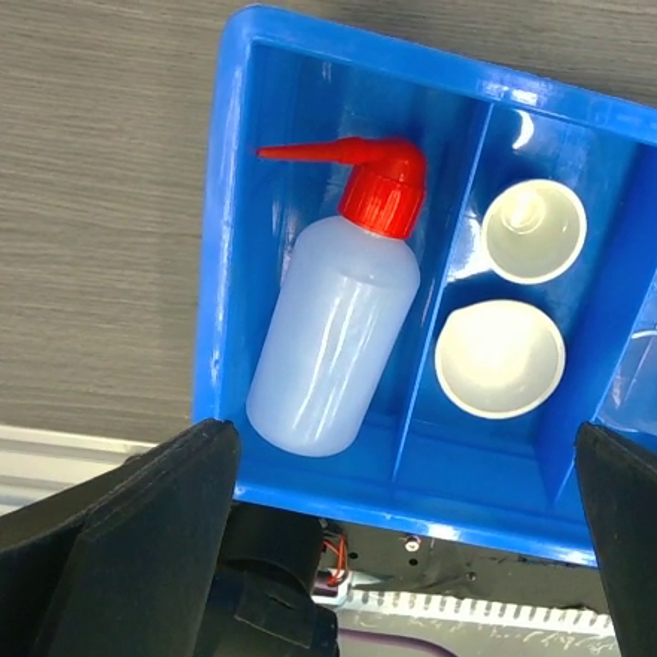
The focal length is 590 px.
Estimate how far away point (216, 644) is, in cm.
24.8
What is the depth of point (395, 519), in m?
0.271
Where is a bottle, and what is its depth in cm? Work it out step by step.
Location: (331, 343)
Endpoints: (327, 454), (344, 139)
Apparent size = √((344 - 327)² + (454 - 139)²) = 315 px
Actual size ≈ 14.4 cm
Depth = focal length · actual size / apparent size = 590 · 14.4 / 315 = 27.0 cm
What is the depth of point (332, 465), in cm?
28.9
